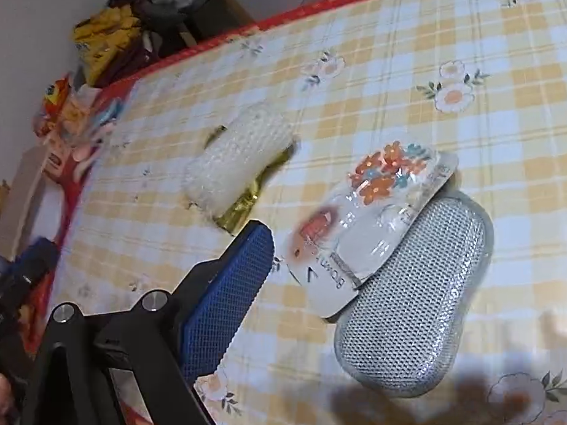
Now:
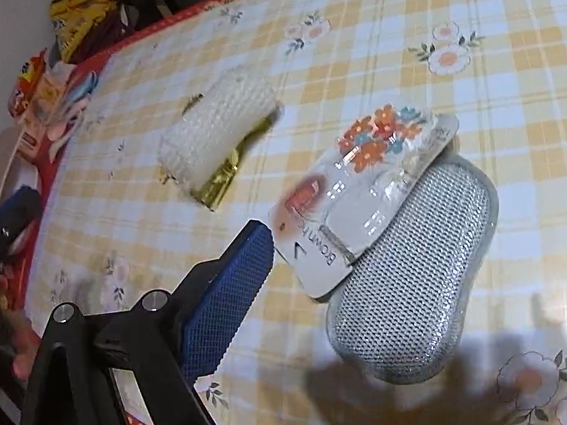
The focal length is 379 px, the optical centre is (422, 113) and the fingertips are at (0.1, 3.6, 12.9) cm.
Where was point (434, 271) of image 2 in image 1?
[431, 296]
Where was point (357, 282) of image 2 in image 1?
[363, 305]
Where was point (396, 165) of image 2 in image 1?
[401, 199]
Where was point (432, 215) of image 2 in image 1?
[432, 246]
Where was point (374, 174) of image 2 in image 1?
[381, 206]
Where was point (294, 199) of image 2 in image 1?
[308, 228]
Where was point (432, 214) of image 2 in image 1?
[432, 244]
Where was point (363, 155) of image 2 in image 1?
[372, 188]
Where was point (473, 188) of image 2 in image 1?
[470, 221]
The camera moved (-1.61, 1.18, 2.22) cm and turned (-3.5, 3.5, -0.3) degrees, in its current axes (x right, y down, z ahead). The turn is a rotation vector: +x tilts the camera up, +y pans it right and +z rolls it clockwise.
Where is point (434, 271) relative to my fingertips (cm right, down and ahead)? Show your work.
In image 1: (431, 296)
Lens distortion: large, but it has little effect on this depth
Without the rotation = (431, 296) rotated by (3.5, -3.5, 0.3) degrees = (407, 268)
Disparity in x = 407 - 434 = -27 px
Pixels from centre = 407 - 422 = -15 px
Depth = (focal length * move right - pixels from centre * move ahead) / disparity = (379 * (-1.61) - (-15) * 2.22) / (-27) = (-610.19 - (-33.3)) / (-27) = -576.89 / (-27) = 21.4 cm
Right of the camera ~ 0.7 cm
Down from the camera ~ 9.5 cm
Offset = (right, down, depth) - fingertips = (0.7, 9.5, 21.4) - (0.1, 3.6, 12.9) = (0.6, 5.9, 8.5) cm
Between the fingers? no
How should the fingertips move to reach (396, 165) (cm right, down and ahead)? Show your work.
In image 1: (401, 199)
Lens distortion: small
Without the rotation = (401, 199) rotated by (3.5, -3.5, 0.3) degrees = (378, 175)
Disparity in x = 378 - 396 = -18 px
Pixels from centre = 378 - 422 = -44 px
Depth = (focal length * move right - pixels from centre * move ahead) / disparity = (379 * (-1.61) - (-44) * 2.22) / (-18) = (-610.19 - (-97.68)) / (-18) = -512.51 / (-18) = 28.5 cm
Right of the camera = (x - centre x) * depth / focal length = (396 - 422) * 28.5 / 379 = -2.0 cm
Down from the camera = (y - centre y) * depth / focal length = (165 - 113) * 28.5 / 379 = 3.9 cm
Offset = (right, down, depth) - fingertips = (-2.0, 3.9, 28.5) - (0.1, 3.6, 12.9) = (-2.1, 0.3, 15.6) cm
Between the fingers? no
